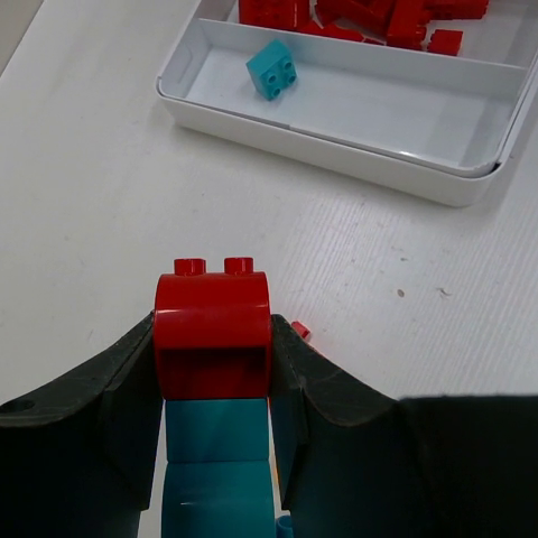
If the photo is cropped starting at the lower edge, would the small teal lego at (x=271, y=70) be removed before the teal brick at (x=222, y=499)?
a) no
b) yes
a)
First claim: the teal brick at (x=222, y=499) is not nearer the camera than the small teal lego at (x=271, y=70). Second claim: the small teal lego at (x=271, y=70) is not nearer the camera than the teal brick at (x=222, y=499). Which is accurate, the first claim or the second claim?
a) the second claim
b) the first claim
a)
